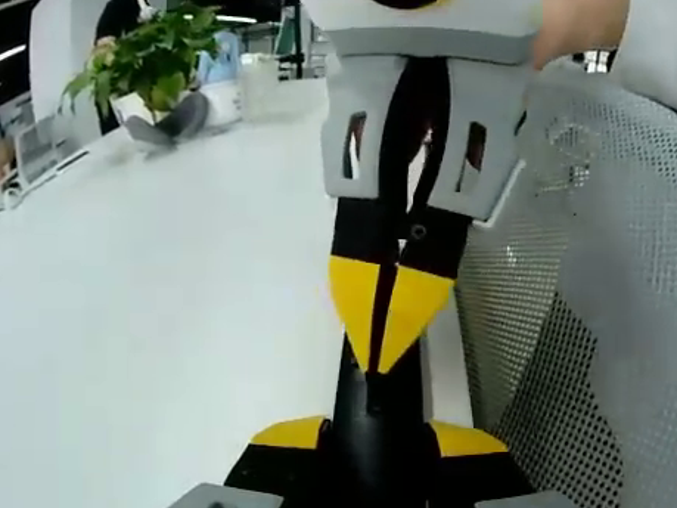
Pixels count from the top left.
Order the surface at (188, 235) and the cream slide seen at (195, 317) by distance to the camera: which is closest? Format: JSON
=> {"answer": null}
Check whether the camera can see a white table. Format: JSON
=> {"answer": true}
